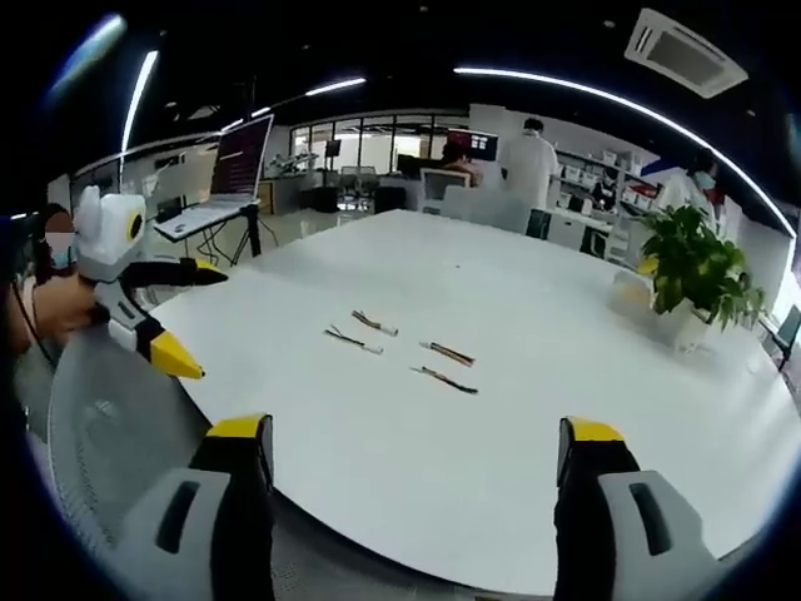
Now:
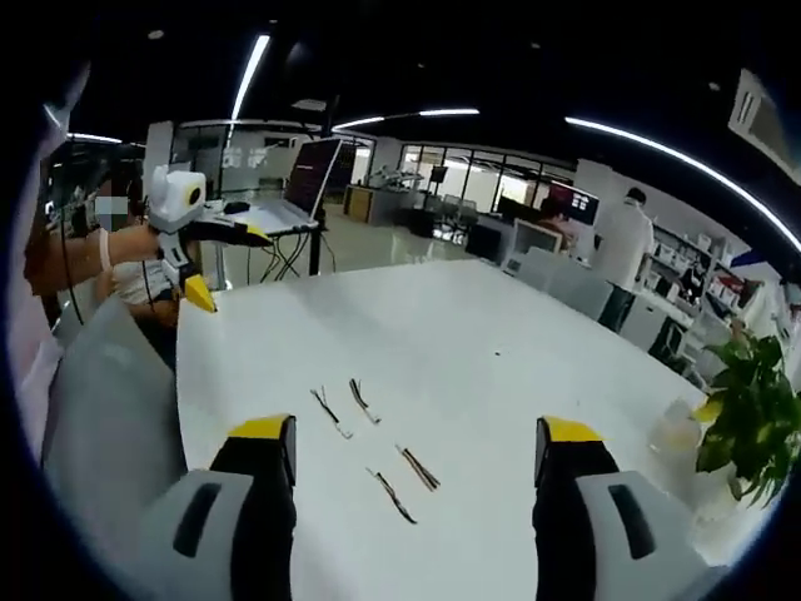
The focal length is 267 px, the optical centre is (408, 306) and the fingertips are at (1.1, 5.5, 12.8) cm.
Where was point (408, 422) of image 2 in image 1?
[419, 325]
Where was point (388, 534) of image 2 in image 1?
[452, 410]
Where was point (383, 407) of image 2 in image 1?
[393, 321]
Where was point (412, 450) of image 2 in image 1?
[437, 342]
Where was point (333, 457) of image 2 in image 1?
[373, 370]
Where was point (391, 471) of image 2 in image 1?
[429, 362]
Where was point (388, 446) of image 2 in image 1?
[414, 346]
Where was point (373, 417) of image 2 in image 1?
[391, 330]
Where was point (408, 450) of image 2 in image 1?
[435, 342]
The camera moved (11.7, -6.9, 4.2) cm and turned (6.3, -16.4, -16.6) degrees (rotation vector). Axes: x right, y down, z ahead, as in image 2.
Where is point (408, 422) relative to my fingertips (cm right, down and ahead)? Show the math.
In image 1: (419, 325)
Lens distortion: small
Corrected for the turn = (419, 325) rotated by (-6.3, 16.4, 16.6) degrees = (487, 370)
Disparity in x = 487 − 408 = 79 px
Pixels from centre = 487 − 408 = 79 px
Depth = (focal length × move right − pixels from centre × move ahead) / disparity = (267 × 11.7 − 79 × 4.2) / 79 = (3123.9 − 331.8) / 79 = 2792.1 / 79 = 35.3 cm
Right of the camera ≈ 0.0 cm
Down from the camera ≈ 16.5 cm
Offset = (right, down, depth) − fingertips = (0.0, 16.5, 35.3) − (1.1, 5.5, 12.8) = (-1.1, 11.0, 22.5) cm
Between the fingers? no
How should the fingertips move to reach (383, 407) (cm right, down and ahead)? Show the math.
In image 1: (393, 321)
Lens distortion: small
Corrected for the turn = (393, 321) rotated by (-6.3, 16.4, 16.6) degrees = (462, 357)
Disparity in x = 462 − 383 = 79 px
Pixels from centre = 462 − 408 = 54 px
Depth = (focal length × move right − pixels from centre × move ahead) / disparity = (267 × 11.7 − 54 × 4.2) / 79 = (3123.9 − 226.8) / 79 = 2897.1 / 79 = 36.7 cm
Right of the camera ≈ -3.6 cm
Down from the camera ≈ 14.7 cm
Offset = (right, down, depth) − fingertips = (-3.6, 14.7, 36.7) − (1.1, 5.5, 12.8) = (-4.7, 9.2, 23.9) cm
Between the fingers? no
